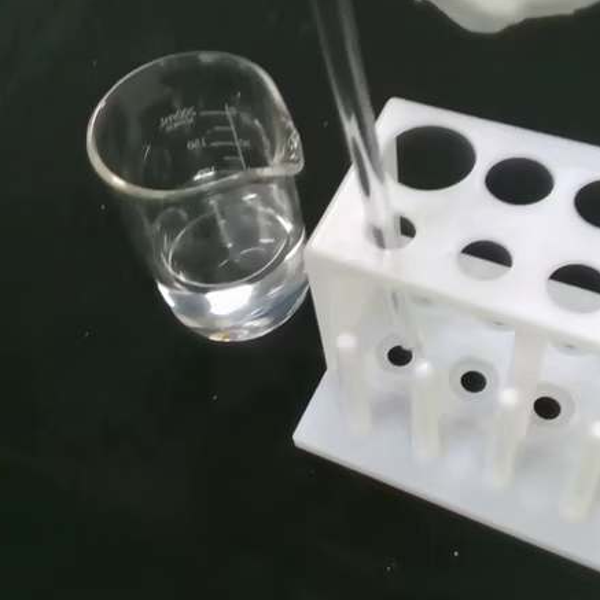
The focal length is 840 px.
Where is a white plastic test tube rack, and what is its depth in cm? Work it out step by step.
Pixel: (571, 418)
Opposite edges: (506, 531), (598, 149)
Size in the image = sqrt((598 - 506)**2 + (531 - 149)**2) = 393 px
True size ~ 13.5 cm
Distance from the camera = focal length * true size / size in the image = 840 * 13.5 / 393 = 28.9 cm
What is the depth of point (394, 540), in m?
0.30
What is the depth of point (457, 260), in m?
0.26
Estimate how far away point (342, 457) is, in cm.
31.6
